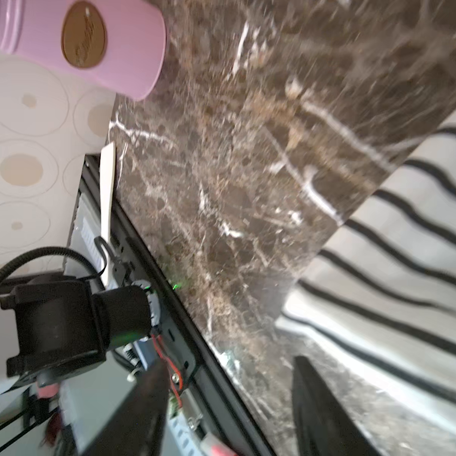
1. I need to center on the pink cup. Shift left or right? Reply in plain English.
In this image, the pink cup sits on the gripper's left.
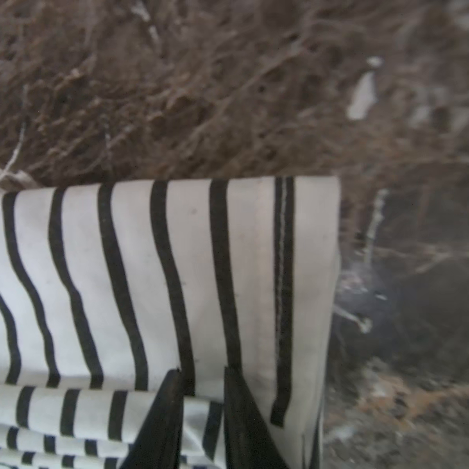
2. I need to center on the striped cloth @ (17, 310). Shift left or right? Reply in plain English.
In this image, the striped cloth sits on the gripper's left.
